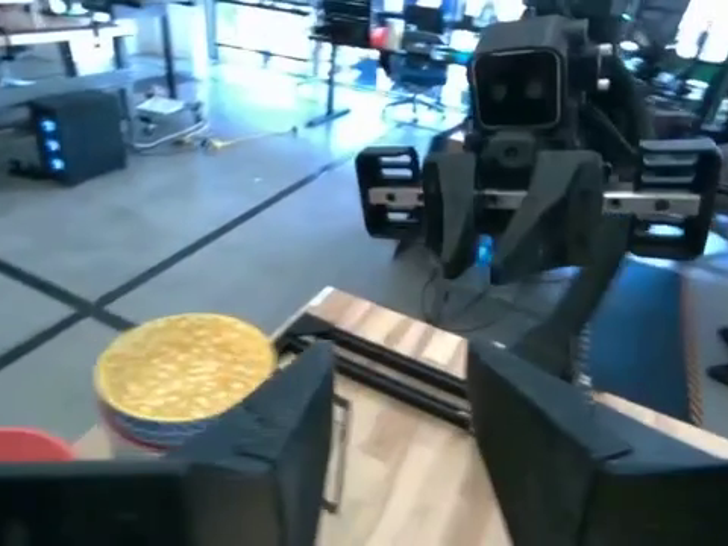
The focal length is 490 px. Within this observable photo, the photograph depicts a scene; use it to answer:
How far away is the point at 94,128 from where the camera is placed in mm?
3100

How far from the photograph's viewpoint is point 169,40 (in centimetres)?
408.6

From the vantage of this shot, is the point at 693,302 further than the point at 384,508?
Yes

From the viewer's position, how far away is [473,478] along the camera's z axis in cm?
63.4

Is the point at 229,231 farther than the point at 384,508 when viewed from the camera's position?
Yes

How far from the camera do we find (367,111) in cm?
501.2

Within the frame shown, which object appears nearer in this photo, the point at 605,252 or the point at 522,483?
the point at 522,483

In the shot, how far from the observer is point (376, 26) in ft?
14.050

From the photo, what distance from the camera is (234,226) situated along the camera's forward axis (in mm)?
2867

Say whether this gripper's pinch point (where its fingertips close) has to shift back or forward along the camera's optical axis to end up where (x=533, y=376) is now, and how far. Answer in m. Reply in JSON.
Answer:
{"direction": "back", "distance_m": 0.024}

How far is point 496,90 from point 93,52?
12.532 feet

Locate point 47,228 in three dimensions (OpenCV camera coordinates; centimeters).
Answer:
(-173.4, -24.5, 264.4)

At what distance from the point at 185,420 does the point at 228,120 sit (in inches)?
183.58

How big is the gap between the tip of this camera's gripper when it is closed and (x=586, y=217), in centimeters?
18.5

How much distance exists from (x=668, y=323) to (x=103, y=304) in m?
2.688

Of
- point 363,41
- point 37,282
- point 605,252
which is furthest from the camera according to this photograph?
point 363,41

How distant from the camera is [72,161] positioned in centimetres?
303.2

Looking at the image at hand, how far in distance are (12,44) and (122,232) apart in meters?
1.168

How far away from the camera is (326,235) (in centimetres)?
290.7

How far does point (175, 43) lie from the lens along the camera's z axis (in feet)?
14.303

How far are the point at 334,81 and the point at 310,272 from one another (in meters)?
3.008

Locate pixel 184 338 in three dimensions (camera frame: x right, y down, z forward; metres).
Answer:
(-0.140, 0.051, 0.379)

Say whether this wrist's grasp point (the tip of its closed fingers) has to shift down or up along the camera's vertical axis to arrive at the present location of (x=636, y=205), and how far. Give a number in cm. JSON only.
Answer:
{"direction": "up", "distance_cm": 5.6}

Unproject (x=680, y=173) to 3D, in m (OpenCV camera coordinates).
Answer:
(0.165, -0.052, 0.257)

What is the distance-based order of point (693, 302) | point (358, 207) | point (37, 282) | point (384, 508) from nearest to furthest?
point (384, 508) → point (37, 282) → point (693, 302) → point (358, 207)

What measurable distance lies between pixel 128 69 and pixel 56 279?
6.351 ft

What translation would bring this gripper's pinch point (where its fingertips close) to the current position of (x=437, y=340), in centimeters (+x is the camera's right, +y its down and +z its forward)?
(12.0, 9.8, 74.9)
